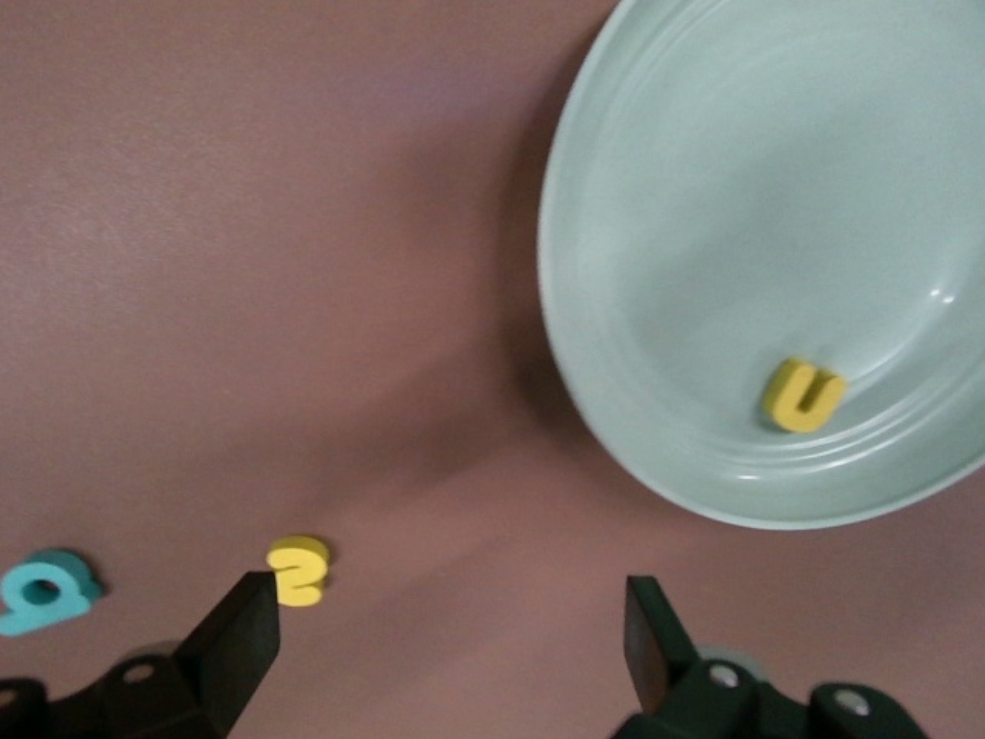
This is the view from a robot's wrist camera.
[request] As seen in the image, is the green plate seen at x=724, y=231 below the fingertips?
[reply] No.
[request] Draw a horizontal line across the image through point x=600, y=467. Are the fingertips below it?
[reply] Yes.
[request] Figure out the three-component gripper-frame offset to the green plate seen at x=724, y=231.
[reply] 3 inches right, 4 inches up and 2 inches forward.
